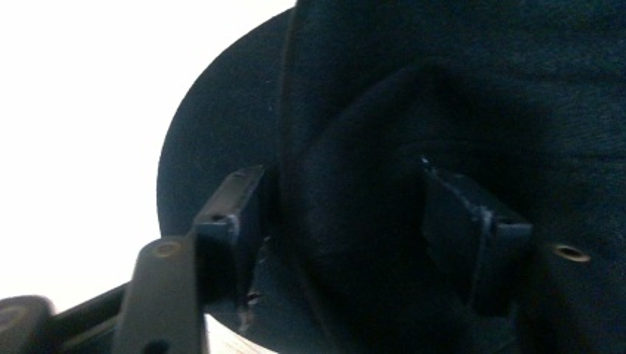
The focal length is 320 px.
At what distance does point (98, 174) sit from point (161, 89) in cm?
5.0

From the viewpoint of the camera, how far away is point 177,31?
14.7 centimetres

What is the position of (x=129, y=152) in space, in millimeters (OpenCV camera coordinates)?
(-86, -11, 150)

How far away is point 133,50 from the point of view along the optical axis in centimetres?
14.7

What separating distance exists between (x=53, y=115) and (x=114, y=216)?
0.05 metres

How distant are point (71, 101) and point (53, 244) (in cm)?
6.8

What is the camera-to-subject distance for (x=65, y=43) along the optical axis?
144 mm

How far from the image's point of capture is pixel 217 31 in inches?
5.84

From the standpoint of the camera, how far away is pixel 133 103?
0.15 m

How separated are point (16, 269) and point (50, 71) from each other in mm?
94

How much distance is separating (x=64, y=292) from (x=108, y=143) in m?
0.07

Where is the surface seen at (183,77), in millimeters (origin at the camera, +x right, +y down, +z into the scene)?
(-60, -47, 150)

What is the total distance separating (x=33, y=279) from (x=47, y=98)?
0.09 m

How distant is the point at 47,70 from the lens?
144 millimetres

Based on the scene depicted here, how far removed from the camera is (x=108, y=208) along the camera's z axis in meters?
0.15

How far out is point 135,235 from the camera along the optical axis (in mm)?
154

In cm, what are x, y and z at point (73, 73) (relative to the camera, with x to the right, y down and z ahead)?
(-10.9, -4.7, 14.5)

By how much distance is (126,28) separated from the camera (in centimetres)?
14.6
